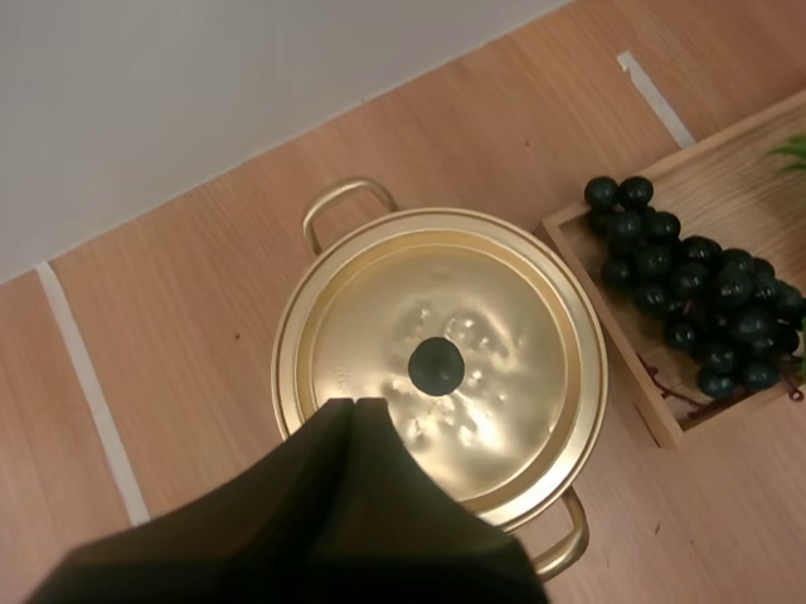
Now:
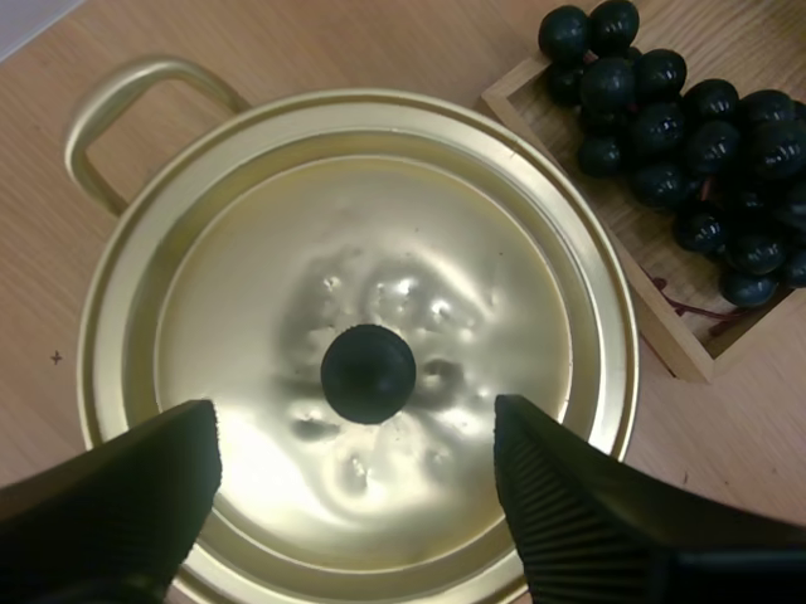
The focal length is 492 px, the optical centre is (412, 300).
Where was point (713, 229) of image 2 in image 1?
[689, 335]
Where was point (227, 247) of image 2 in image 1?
[370, 282]
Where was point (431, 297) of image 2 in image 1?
[481, 333]
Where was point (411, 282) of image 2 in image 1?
[471, 322]
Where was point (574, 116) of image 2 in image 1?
[606, 243]
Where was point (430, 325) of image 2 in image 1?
[477, 348]
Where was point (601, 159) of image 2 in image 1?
[616, 275]
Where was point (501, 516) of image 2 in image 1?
[500, 485]
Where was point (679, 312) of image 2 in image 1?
[664, 394]
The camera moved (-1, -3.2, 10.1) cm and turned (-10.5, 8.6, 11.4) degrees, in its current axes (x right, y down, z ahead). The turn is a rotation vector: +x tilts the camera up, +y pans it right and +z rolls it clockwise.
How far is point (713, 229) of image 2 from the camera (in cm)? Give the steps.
Same point in image 1: (689, 335)
Lens distortion: small
Without the rotation = (689, 335) rotated by (10.5, -8.6, -11.4) degrees = (594, 200)
Disparity in x = 594 - 713 = -119 px
Pixels from centre = 594 - 412 = 182 px
Depth = (focal length * move right - pixels from centre * move ahead) / disparity = (492 * (-1) - 182 * 10.1) / (-119) = (-492 - 1838.2) / (-119) = -2330.2 / (-119) = 19.6 cm
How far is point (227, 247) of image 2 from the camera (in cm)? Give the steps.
Same point in image 1: (370, 282)
Lens distortion: small
Without the rotation = (370, 282) rotated by (10.5, -8.6, -11.4) degrees = (280, 206)
Disparity in x = 280 - 227 = 53 px
Pixels from centre = 280 - 412 = -132 px
Depth = (focal length * move right - pixels from centre * move ahead) / disparity = (492 * (-1) - (-132) * 10.1) / 53 = (-492 - (-1333.2)) / 53 = 841.2 / 53 = 15.9 cm
